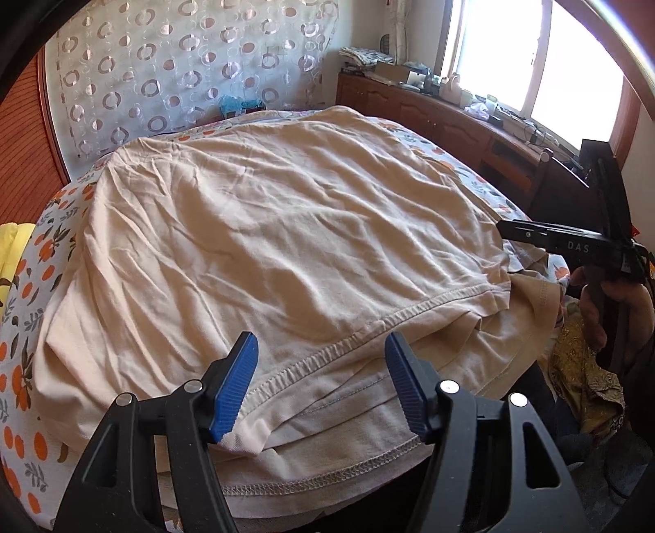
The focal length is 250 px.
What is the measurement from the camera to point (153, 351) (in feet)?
0.35

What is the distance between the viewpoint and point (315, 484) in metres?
0.08

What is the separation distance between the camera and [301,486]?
0.08 meters

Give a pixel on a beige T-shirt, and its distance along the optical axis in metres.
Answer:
(278, 246), 0.160 metres

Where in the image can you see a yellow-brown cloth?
[581,381]

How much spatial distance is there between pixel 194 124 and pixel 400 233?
2.03 m

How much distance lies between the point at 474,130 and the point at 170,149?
1.39 metres

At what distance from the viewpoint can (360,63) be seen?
1.41 metres

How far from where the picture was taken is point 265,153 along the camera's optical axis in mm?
243

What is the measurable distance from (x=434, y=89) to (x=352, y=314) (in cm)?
193.9

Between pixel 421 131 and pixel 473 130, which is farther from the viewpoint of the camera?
pixel 421 131

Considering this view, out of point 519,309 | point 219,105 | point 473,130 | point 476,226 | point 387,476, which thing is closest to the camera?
point 387,476

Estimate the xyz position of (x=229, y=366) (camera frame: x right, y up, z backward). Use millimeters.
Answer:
(-34, -33, -85)

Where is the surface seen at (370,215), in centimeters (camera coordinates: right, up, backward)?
(3.8, 4.5, -18.6)

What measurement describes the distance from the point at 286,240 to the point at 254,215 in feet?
0.12

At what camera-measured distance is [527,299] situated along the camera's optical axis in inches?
5.91

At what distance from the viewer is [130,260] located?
0.14m

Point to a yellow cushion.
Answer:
(12,263)

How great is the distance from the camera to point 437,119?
1.16 meters

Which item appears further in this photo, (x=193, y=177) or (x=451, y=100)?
(x=451, y=100)
